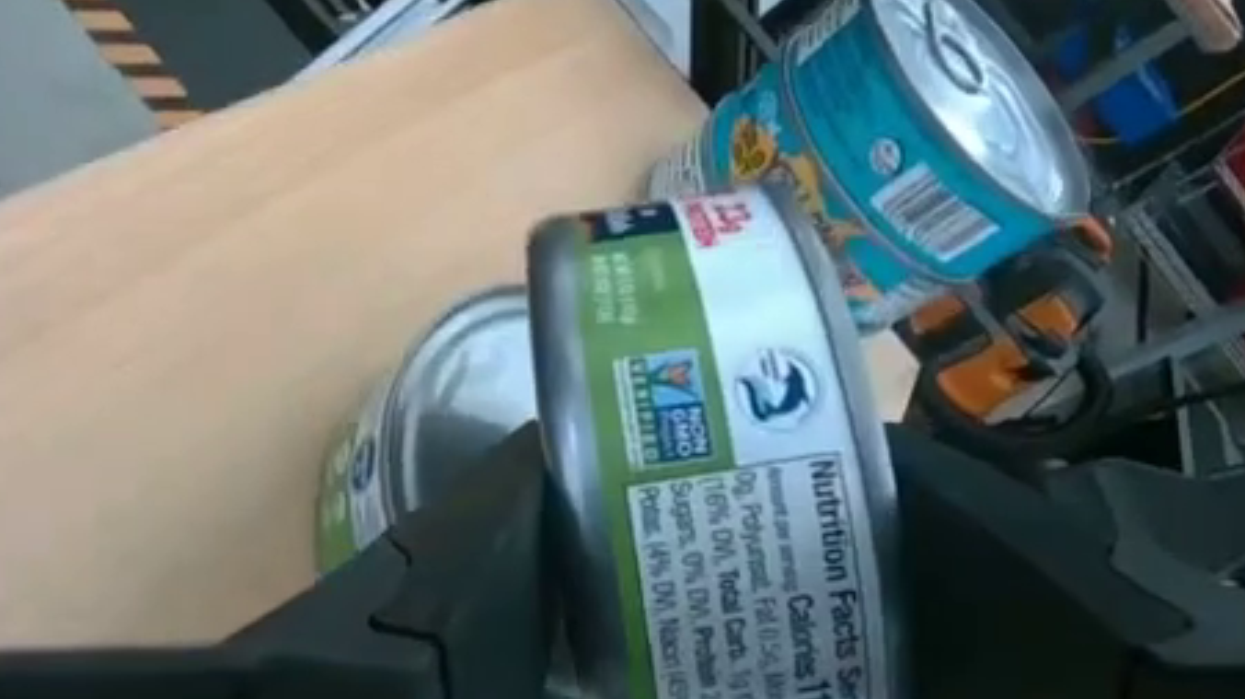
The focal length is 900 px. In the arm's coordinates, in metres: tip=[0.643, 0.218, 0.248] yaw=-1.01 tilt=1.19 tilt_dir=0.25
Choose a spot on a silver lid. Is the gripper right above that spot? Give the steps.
Silver lid: pixel (409, 476)
Going straight down, the gripper lands at: (713, 458)
Offset right in the image ≈ -0.018 m
Offset up in the image ≈ 0.014 m (measured parallel to the ground, though from here the point appears below the landing spot)
Image right, in the arm's axes = (cos(yaw), sin(yaw)) = (cos(-1.01), sin(-1.01)) = (0.532, -0.847)
Image up, in the arm's axes = (-sin(yaw), cos(yaw)) = (0.847, 0.532)
Move = offset right * image right + offset up * image up = -0.018 * (0.532, -0.847) + 0.014 * (0.847, 0.532) = (0.002, 0.023) m
New position = tip + move = (0.643, 0.218) + (0.002, 0.023) = (0.645, 0.241) m
Distance to move = sqrt(0.002^2 + 0.023^2) = 0.023 m
Lined up (within 0.02 m)? 0.023 >= 0.02, so no
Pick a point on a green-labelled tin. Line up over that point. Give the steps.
Green-labelled tin: pixel (724, 454)
Going straight down, the gripper lands at: (713, 458)
Offset right in the image ≈ -0.013 m
Offset up in the image ≈ -0.012 m
Image right, in the arm's axes = (cos(yaw), sin(yaw)) = (cos(-1.01), sin(-1.01)) = (0.532, -0.847)
Image up, in the arm's axes = (-sin(yaw), cos(yaw)) = (0.847, 0.532)
Move = offset right * image right + offset up * image up = -0.013 * (0.532, -0.847) + (-0.012) * (0.847, 0.532) = (-0.017, 0.005) m
New position = tip + move = (0.643, 0.218) + (-0.017, 0.005) = (0.626, 0.223) m
Distance to move = sqrt((-0.017)^2 + 0.005^2) = 0.018 m
Lined up to begin with (within 0.02 m)? 0.018 < 0.02, so yes
